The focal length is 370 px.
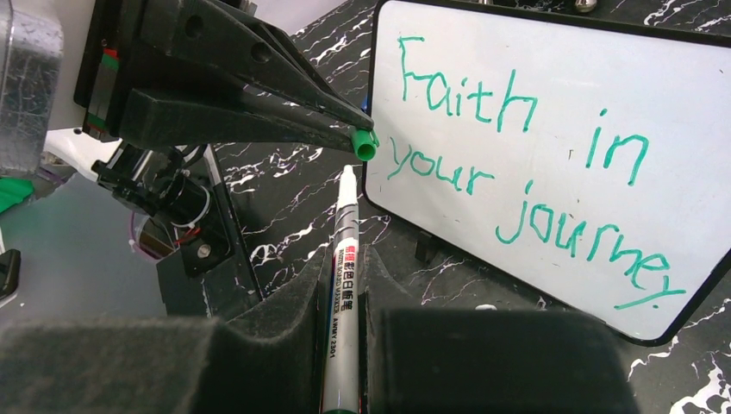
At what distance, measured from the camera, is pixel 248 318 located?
7.9 cm

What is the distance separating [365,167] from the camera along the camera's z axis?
40.5 cm

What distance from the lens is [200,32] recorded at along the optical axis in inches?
5.23

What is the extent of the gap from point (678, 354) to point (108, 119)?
0.41 meters

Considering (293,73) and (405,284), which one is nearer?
(293,73)

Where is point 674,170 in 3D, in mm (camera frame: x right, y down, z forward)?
(189, -25, 226)

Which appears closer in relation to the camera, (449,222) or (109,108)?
(109,108)

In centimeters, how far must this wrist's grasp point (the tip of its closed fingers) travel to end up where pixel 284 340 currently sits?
9.1

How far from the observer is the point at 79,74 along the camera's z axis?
0.13 m

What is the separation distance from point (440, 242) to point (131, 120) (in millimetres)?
306

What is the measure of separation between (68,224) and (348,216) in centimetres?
66.5

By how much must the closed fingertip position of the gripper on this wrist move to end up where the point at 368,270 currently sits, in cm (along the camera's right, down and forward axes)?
(0.9, 0.1, -3.2)

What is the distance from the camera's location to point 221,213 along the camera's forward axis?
0.51 metres

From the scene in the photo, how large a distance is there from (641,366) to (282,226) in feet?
1.27

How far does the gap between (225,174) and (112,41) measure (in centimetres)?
43.6

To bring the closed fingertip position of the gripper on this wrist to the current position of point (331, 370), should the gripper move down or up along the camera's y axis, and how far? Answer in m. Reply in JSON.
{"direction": "down", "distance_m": 0.023}

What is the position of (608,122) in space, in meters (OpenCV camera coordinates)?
(0.157, -0.057, 0.240)

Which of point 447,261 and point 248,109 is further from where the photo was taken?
point 447,261

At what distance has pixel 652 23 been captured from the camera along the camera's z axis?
1.455 ft

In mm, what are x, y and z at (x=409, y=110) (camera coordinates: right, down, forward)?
(40, -91, 339)

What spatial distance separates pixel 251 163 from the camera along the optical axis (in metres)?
0.54

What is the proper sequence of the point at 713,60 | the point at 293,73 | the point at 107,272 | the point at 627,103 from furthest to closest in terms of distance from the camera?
the point at 107,272
the point at 627,103
the point at 713,60
the point at 293,73

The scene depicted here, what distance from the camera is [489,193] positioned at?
31.7cm

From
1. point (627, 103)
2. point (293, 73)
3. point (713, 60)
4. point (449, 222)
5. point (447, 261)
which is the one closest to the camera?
point (293, 73)

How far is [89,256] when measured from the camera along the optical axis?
0.56 m

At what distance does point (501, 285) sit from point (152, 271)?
1.469ft

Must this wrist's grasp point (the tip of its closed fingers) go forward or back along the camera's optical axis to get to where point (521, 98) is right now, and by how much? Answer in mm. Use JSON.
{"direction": "forward", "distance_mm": 121}
